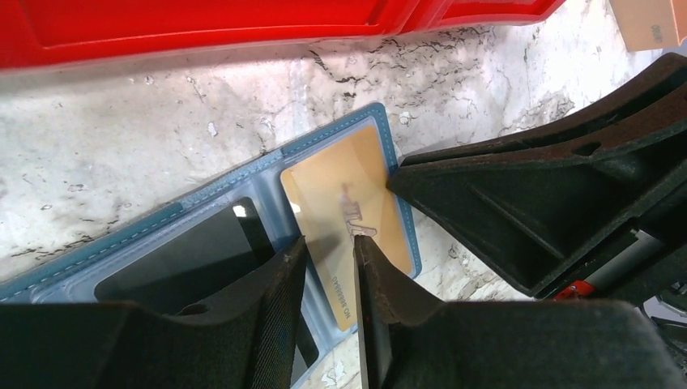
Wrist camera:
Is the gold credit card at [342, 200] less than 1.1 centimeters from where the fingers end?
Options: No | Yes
No

